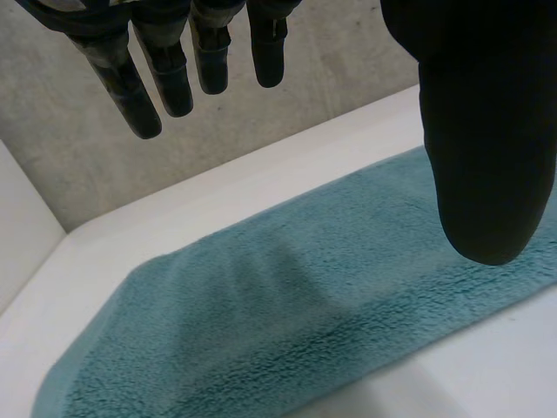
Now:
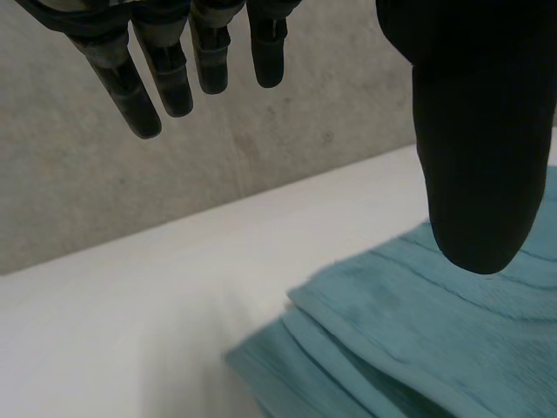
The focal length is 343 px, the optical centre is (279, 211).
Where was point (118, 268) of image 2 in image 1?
[231, 183]
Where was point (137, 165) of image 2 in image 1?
[231, 91]
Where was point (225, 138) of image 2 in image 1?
[313, 56]
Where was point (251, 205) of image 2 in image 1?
[344, 122]
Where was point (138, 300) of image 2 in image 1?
[262, 198]
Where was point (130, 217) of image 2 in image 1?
[228, 143]
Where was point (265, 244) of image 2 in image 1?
[371, 146]
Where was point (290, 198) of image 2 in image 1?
[384, 111]
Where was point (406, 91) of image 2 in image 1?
out of view
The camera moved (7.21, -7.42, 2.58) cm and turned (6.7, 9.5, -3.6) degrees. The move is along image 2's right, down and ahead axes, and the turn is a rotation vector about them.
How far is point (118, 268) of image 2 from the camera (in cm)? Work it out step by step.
Same point in image 1: (231, 183)
Lens distortion: small
With the camera's turn undone = (231, 183) rotated by (-6.7, -9.5, 3.6) degrees = (172, 218)
Shift in x = 172 - 118 = 54 px
Pixels from centre = 172 - 279 = -107 px
Depth = (focal length * move right - pixels from centre * move ahead) / shift = (343 * 7.21 - (-107) * 2.58) / 54 = (2473.03 - (-276.06)) / 54 = 2749.09 / 54 = 50.9 cm
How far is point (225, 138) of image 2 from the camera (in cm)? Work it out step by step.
Same point in image 1: (313, 56)
Lens distortion: small
With the camera's turn undone = (313, 56) rotated by (-6.7, -9.5, 3.6) degrees = (264, 103)
Shift in x = 264 - 225 = 39 px
Pixels from centre = 264 - 279 = -15 px
Depth = (focal length * move right - pixels from centre * move ahead) / shift = (343 * 7.21 - (-15) * 2.58) / 39 = (2473.03 - (-38.7)) / 39 = 2511.73 / 39 = 64.4 cm
